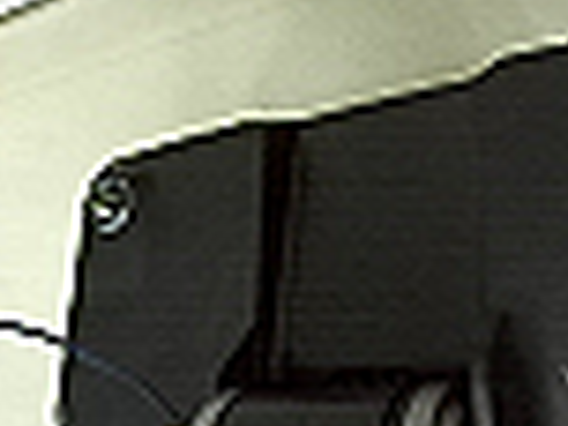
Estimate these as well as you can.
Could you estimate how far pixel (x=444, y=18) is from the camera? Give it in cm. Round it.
80
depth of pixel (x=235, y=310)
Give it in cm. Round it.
56
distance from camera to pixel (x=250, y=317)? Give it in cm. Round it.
55
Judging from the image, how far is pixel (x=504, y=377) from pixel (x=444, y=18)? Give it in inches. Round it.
20
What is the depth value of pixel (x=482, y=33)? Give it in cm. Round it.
78
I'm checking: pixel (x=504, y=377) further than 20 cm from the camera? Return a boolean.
true
